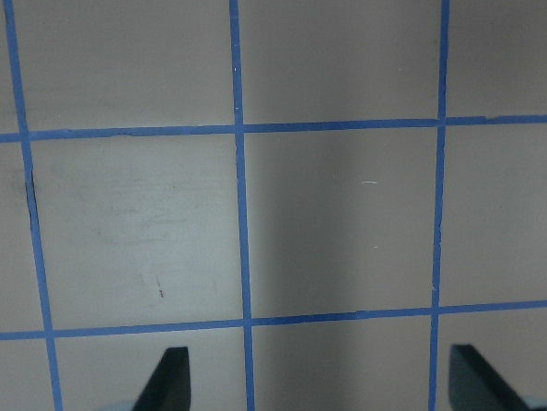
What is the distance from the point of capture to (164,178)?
501 mm

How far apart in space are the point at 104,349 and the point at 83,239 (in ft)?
0.466

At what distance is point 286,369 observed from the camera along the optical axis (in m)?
0.550

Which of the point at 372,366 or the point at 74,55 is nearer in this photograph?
the point at 74,55

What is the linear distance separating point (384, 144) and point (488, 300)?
0.817 feet

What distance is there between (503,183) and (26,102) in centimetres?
56.9

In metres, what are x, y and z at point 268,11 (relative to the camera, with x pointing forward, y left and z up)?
(0.474, 0.006, 0.217)

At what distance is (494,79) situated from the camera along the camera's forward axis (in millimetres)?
497

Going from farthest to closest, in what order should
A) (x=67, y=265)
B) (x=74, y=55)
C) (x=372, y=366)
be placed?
(x=372, y=366) > (x=67, y=265) > (x=74, y=55)

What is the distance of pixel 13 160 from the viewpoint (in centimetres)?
49.0

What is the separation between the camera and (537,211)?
1.733ft

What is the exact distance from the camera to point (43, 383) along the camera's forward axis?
0.539 metres

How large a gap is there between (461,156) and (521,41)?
149 millimetres

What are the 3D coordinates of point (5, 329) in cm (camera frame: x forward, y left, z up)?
(52.4, 32.4, -15.0)

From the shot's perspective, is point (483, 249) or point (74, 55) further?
point (483, 249)

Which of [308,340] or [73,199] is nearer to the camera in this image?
[73,199]

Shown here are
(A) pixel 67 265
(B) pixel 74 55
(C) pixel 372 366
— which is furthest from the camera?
(C) pixel 372 366

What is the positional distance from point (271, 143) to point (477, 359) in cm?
39.4

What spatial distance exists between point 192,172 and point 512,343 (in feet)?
1.550

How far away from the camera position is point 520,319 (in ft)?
1.815

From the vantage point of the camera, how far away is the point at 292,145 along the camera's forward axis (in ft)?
1.643

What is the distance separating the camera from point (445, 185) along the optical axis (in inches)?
20.36

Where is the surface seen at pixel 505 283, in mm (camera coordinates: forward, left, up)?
(543, -299, -101)
